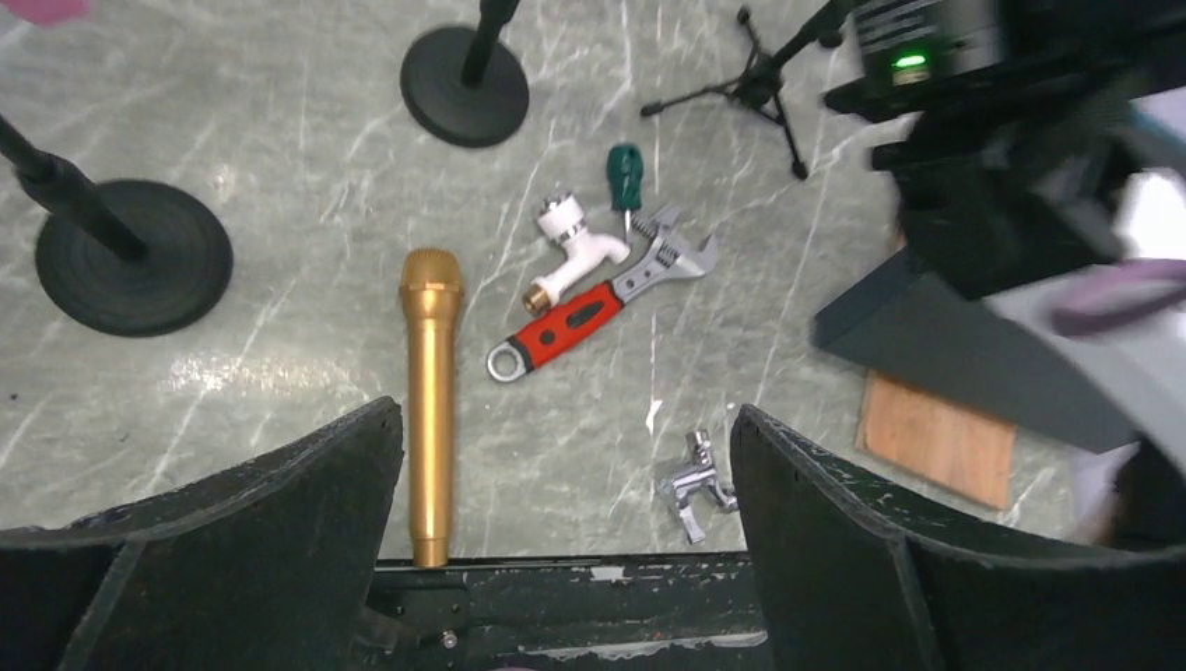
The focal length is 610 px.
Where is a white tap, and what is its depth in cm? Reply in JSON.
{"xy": [590, 248], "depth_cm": 52.3}
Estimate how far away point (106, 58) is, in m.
0.427
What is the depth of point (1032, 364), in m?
0.590
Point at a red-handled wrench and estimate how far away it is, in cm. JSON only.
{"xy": [550, 336], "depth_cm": 50.5}
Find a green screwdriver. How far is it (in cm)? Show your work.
Location: (624, 161)
Edge pixels: (624, 144), (624, 222)
Apparent size = 222 - 144 = 78 px
True size ≈ 6.9 cm
Depth = focal length × true size / apparent size = 610 × 6.9 / 78 = 54.0 cm
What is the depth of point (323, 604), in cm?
10.5
